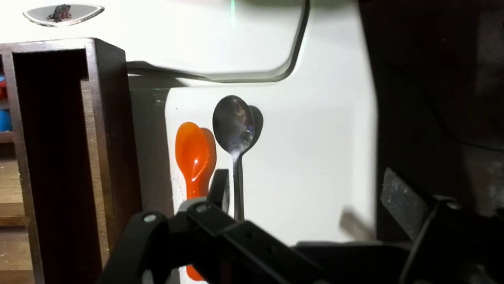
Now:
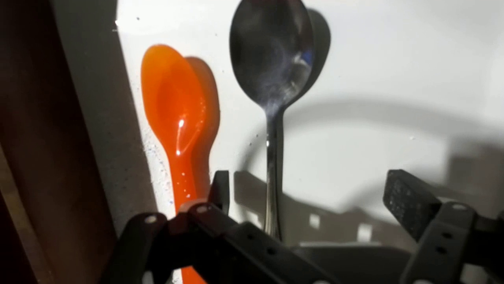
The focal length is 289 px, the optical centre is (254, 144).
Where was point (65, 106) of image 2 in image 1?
[132, 152]
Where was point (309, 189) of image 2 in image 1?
[266, 202]
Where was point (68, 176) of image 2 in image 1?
[130, 191]
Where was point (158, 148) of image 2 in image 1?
[179, 177]
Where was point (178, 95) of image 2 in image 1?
[194, 147]
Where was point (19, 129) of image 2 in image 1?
[117, 161]
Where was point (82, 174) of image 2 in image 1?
[135, 191]
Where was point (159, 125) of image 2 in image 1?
[183, 163]
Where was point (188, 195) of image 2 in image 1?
hidden
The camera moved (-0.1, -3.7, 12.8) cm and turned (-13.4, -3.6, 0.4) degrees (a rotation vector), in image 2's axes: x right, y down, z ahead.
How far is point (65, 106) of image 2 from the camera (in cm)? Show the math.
In image 1: (132, 152)
Lens distortion: small
With the camera's turn undone = (132, 152) rotated by (13.4, 3.6, -0.4) degrees = (150, 85)
Shift in x = 150 - 65 = 85 px
Pixels from centre = 150 - 254 = -104 px
Depth = (focal length * move right - pixels from centre * move ahead) / shift = (289 * (-0.1) - (-104) * 12.8) / 85 = (-28.9 - (-1331.2)) / 85 = 1302.3 / 85 = 15.3 cm
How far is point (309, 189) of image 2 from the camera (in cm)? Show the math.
In image 1: (266, 202)
Lens distortion: small
With the camera's turn undone = (266, 202) rotated by (13.4, 3.6, -0.4) degrees = (284, 134)
Shift in y = 134 - 189 = -55 px
Pixels from centre = 134 - 144 = -10 px
Depth = (focal length * move down - pixels from centre * move ahead) / shift = (289 * (-3.7) - (-10) * 12.8) / (-55) = (-1069.3 - (-128)) / (-55) = -941.3 / (-55) = 17.1 cm
